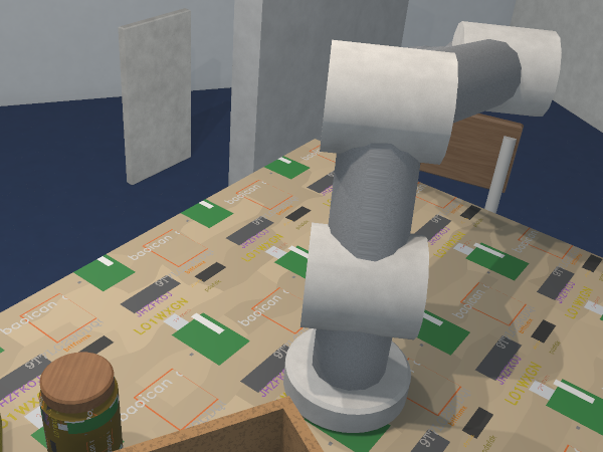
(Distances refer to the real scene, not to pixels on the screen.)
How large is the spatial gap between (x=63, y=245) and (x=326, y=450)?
196.3cm

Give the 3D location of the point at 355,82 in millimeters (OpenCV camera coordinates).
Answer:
(46, -121, 616)

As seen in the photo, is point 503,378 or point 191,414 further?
point 503,378

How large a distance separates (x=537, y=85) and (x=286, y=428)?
1.556 feet

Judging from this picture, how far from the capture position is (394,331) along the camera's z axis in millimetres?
677

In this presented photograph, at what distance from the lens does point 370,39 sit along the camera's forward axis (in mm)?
2370

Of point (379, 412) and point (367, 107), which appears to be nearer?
point (367, 107)

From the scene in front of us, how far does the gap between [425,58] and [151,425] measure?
0.44m

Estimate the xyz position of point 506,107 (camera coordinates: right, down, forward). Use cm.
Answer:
(24.1, -13.9, 85.5)

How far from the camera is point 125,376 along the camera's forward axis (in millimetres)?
772

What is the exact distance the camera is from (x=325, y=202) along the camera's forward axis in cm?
109.5

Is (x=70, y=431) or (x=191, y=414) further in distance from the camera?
(x=191, y=414)

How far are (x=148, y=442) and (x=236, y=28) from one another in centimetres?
149.5

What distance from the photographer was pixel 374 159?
63.9 centimetres

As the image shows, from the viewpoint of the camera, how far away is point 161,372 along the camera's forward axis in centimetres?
78.1

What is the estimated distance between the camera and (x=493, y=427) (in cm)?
75.6

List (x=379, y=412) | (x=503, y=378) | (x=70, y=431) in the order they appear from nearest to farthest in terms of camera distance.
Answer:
(x=70, y=431) → (x=379, y=412) → (x=503, y=378)

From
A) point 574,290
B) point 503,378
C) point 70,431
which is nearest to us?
point 70,431

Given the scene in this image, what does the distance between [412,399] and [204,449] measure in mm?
249

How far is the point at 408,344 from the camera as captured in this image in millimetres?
851

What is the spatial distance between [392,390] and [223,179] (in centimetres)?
226.5

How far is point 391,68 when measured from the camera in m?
0.62

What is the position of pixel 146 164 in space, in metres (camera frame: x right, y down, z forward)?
(-0.610, -0.243, 2.853)
